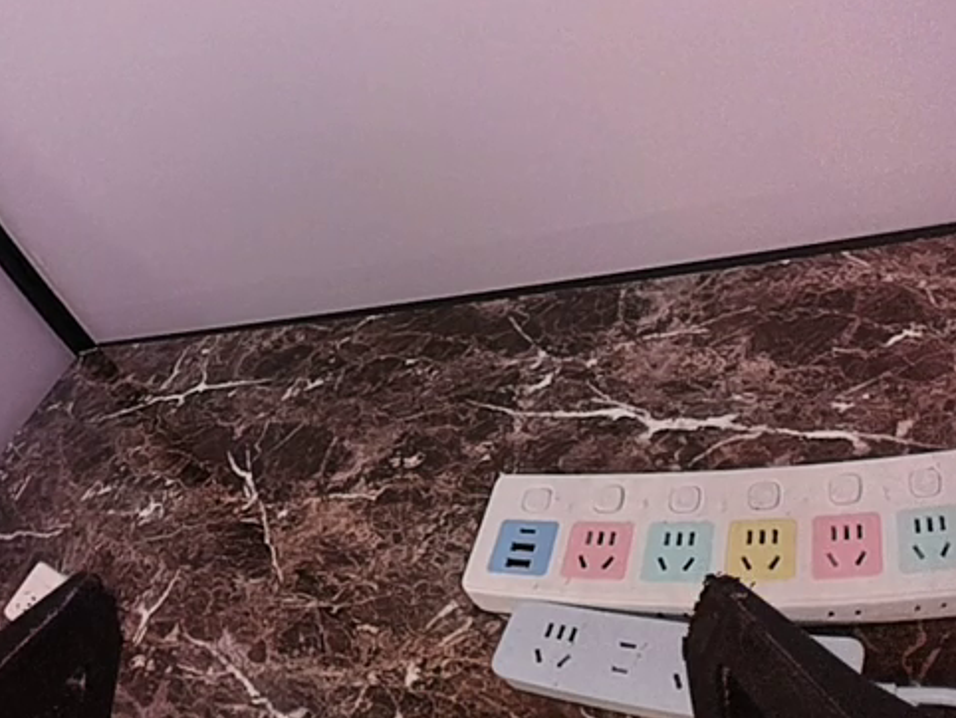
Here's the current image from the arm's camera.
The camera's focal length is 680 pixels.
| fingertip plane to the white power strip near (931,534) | 9.6 cm |
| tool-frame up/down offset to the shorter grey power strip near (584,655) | Down by 19.1 cm |
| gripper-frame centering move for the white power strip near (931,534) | Right by 23.8 cm, down by 11.6 cm |
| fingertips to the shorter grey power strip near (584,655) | 23.7 cm |
